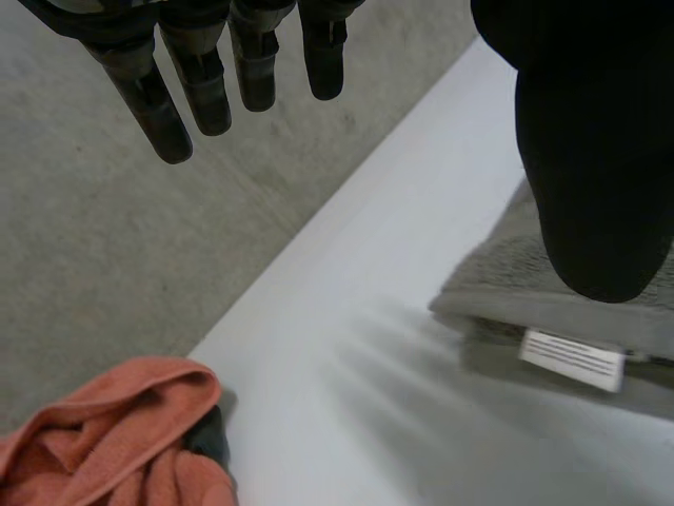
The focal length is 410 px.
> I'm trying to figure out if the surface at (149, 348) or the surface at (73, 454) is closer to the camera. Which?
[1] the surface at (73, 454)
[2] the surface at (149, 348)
[1] the surface at (73, 454)
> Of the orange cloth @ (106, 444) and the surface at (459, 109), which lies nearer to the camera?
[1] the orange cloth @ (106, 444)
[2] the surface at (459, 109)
[1] the orange cloth @ (106, 444)
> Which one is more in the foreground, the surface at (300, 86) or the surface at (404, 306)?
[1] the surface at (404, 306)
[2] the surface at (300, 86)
[1] the surface at (404, 306)
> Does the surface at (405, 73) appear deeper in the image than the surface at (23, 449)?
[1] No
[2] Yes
[2] Yes
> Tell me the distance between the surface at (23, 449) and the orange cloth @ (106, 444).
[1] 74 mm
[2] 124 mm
[1] 74 mm
